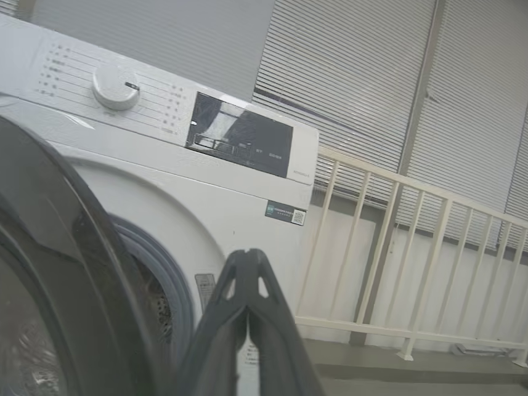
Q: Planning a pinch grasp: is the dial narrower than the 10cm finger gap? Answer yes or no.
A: Yes.
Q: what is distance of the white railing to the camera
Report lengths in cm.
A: ~150.8cm.
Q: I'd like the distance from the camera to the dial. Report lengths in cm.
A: ~35.8cm.
